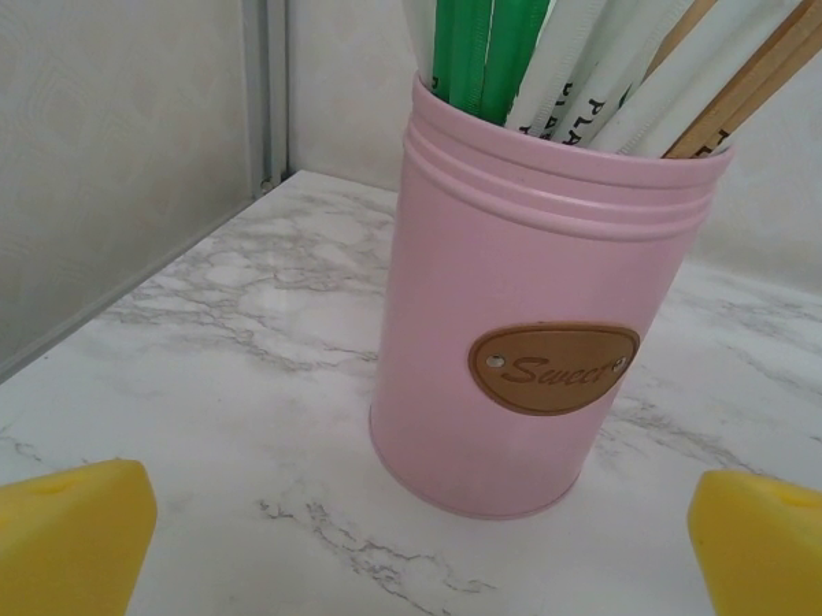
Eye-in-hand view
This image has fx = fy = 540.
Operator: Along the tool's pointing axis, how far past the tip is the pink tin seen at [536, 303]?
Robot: 75 mm more.
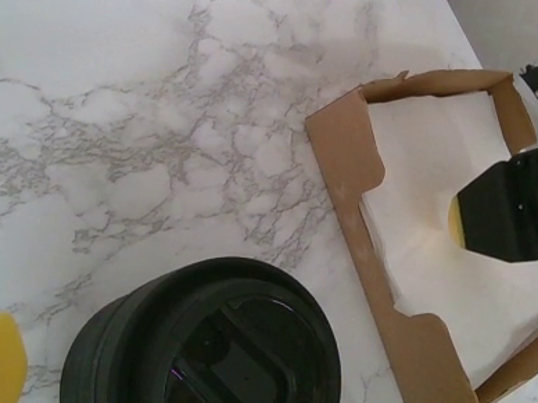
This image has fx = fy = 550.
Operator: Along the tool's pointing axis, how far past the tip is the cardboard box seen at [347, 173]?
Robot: 237 mm more.
